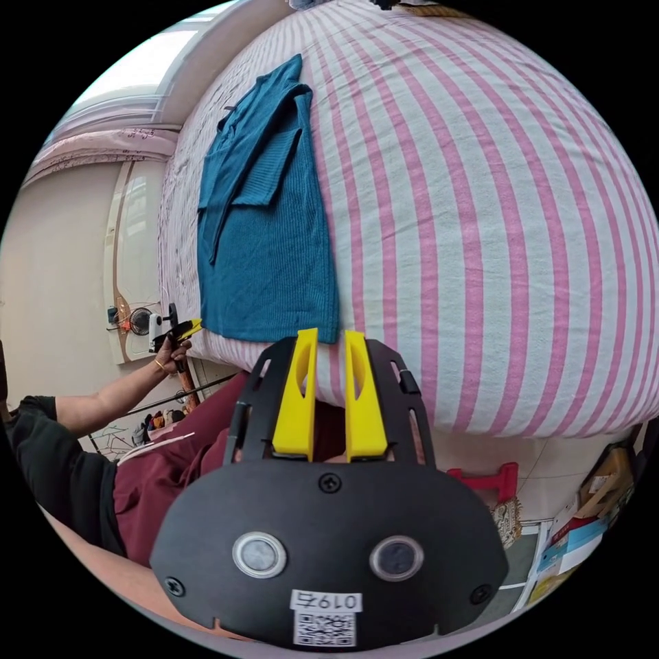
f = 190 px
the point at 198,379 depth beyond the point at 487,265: 123 cm
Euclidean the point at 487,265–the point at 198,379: 181 cm
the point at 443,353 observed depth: 16 cm
